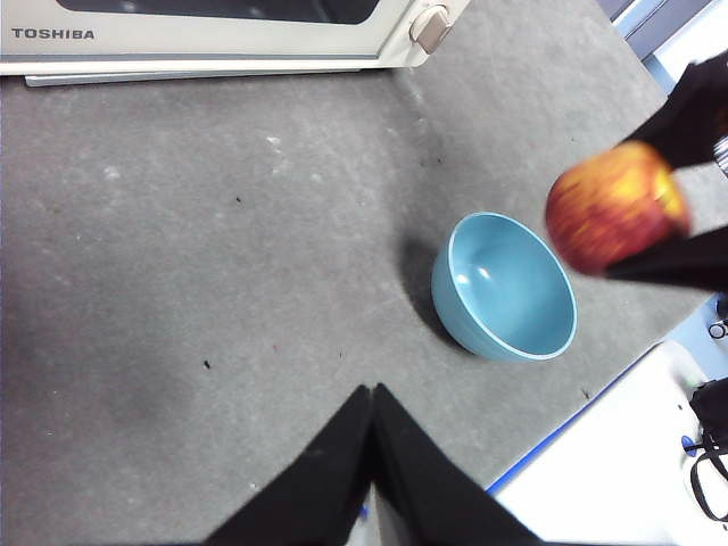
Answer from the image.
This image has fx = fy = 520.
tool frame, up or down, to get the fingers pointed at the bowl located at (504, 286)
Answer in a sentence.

In the end effector's frame, the vertical direction toward the bowl located at (504, 286) is down.

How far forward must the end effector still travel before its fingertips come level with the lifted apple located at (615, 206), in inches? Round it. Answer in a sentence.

Projected onto the approach axis, the distance from the fingertips to the lifted apple located at (615, 206) comes to 5 in.

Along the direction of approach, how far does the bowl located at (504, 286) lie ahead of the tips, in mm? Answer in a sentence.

Only counting the approach direction, the bowl located at (504, 286) is forward of the fingertip plane by 311 mm.

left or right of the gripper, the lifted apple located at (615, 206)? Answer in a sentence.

The lifted apple located at (615, 206) lies to the gripper's right.

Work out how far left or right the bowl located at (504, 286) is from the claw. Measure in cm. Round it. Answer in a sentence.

To be in line with the bowl located at (504, 286), the fingertips should slide 11 cm right.

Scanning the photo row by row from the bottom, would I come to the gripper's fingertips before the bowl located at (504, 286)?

Yes.

